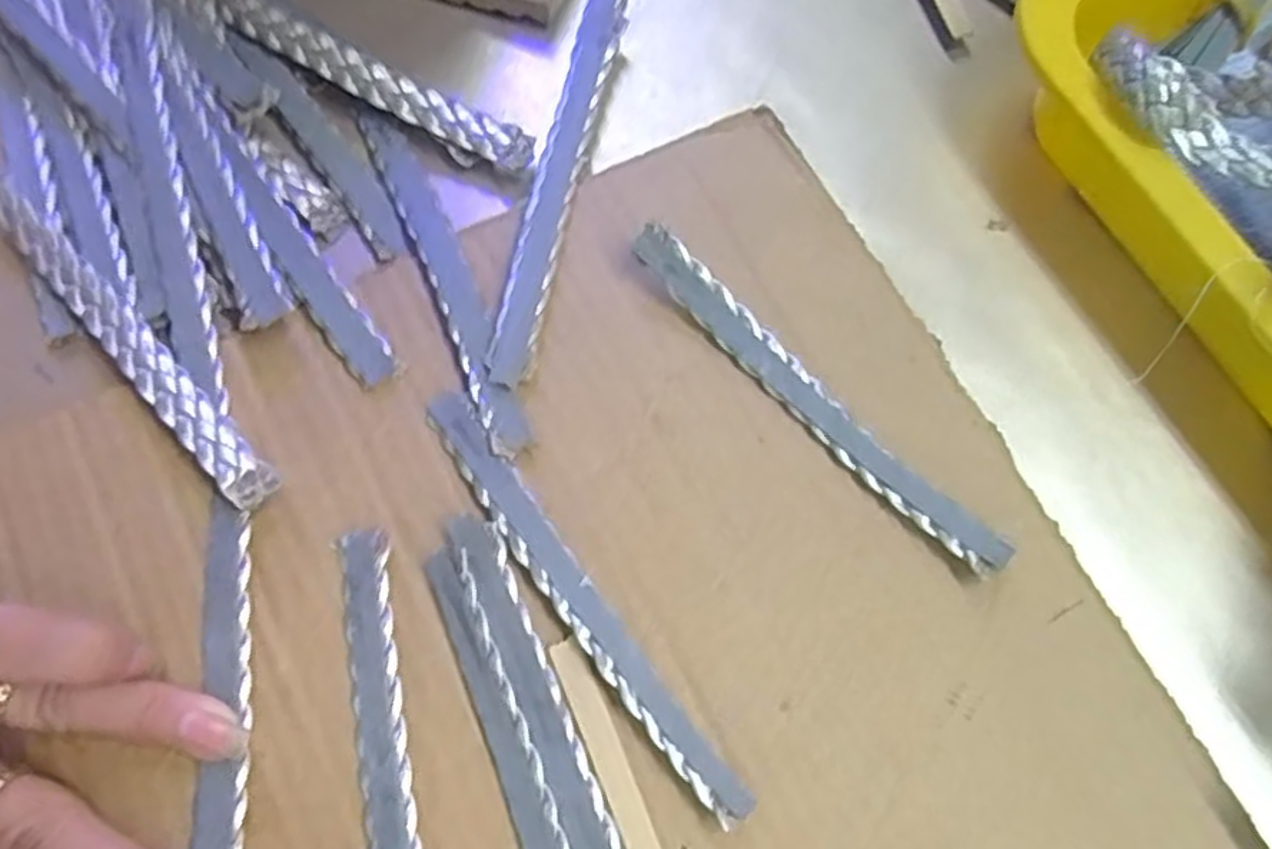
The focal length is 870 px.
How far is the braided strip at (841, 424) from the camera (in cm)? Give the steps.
Edges: (635, 238), (996, 570)
Physical size ≈ 13.7 cm
Size in the image = √((996 − 635)² + (570 − 238)²) = 490 px
Depth = focal length × physical size / size in the image = 870 × 13.7 / 490 = 24.3 cm
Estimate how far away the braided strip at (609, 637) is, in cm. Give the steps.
Edges: (432, 401), (737, 821)
Physical size ≈ 13.6 cm
Size in the image = √((737 − 432)² + (821 − 401)²) = 519 px
Depth = focal length × physical size / size in the image = 870 × 13.6 / 519 = 22.8 cm
